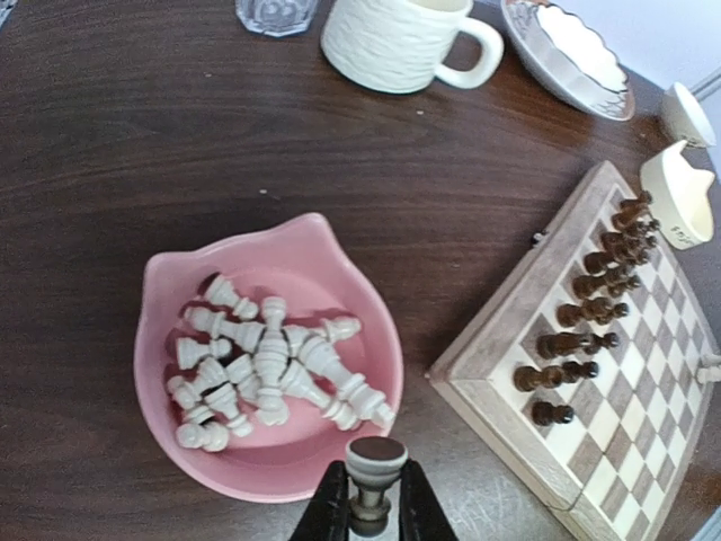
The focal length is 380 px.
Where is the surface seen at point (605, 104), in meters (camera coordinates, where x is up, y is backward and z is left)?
(0.193, -0.329, -0.256)

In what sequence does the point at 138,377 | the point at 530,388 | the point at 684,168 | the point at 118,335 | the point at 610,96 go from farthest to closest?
the point at 684,168, the point at 610,96, the point at 530,388, the point at 118,335, the point at 138,377

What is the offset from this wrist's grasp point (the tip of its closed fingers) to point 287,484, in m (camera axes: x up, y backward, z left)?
(-0.042, -0.066, 0.040)

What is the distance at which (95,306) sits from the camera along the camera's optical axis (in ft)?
0.58

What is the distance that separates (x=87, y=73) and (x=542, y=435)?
419 millimetres

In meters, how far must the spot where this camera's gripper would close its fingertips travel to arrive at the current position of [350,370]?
0.11

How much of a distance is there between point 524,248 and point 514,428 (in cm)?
13.8

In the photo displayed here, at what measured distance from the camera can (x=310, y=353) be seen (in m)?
0.18

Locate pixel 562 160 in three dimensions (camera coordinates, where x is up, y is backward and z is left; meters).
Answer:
(0.118, -0.326, -0.187)

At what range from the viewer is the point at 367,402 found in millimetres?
173

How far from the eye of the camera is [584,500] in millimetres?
211

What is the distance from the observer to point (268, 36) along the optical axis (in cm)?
26.2

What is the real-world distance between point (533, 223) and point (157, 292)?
272 millimetres

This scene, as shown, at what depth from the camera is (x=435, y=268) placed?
0.817ft

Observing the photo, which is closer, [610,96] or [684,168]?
[610,96]

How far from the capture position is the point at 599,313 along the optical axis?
8.26 inches

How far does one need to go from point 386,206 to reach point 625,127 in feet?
1.30

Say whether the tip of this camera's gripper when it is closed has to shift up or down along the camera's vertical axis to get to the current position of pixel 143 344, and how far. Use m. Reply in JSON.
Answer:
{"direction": "up", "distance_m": 0.025}

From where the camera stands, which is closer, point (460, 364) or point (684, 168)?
point (460, 364)

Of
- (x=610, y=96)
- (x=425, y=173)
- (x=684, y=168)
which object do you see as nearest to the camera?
(x=425, y=173)

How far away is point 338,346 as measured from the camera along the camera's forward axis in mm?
199

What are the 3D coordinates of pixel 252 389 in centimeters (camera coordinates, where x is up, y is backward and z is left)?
(-5.1, -17.0, 5.6)

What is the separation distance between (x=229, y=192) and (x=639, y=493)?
1.281ft

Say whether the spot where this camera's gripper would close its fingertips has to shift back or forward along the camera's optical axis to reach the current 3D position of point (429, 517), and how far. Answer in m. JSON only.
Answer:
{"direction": "back", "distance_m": 0.028}

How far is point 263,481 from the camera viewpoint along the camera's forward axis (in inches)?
6.18

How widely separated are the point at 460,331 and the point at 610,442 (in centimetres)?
15.1

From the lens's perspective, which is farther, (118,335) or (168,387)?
(118,335)
